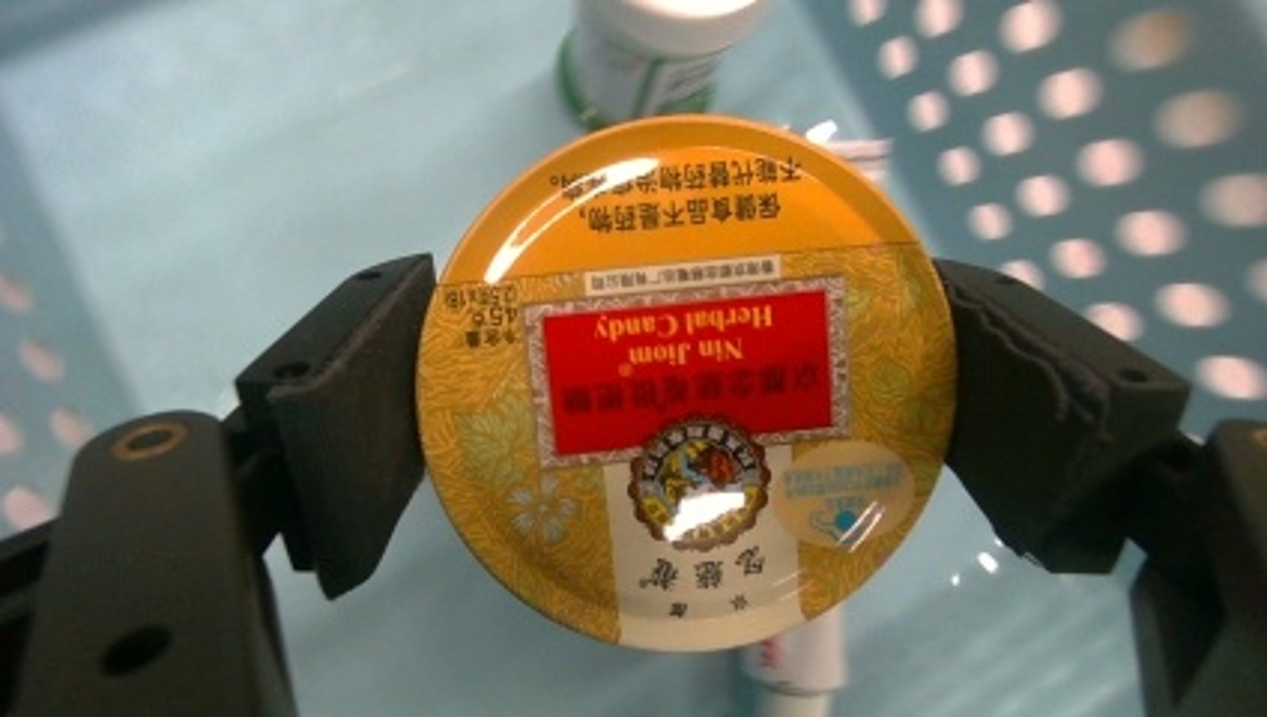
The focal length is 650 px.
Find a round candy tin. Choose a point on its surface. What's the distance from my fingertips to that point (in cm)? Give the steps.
Where the fingertips would meet: pixel (662, 330), depth ≈ 10.8 cm
Round candy tin: pixel (688, 351), depth ≈ 7.6 cm
Ahead = object depth - fingertip depth = 7.6 - 10.8 = -3.2 cm
Right of the fingertips ≈ 0.2 cm
Down from the fingertips ≈ 0.4 cm
Distance = √(ahead² + right² + down²) = √((-3.2)² + 0.2² + 0.4²) = 3.2 cm
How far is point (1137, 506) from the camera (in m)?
0.067
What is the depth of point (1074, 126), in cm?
12.2
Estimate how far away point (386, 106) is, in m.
0.159
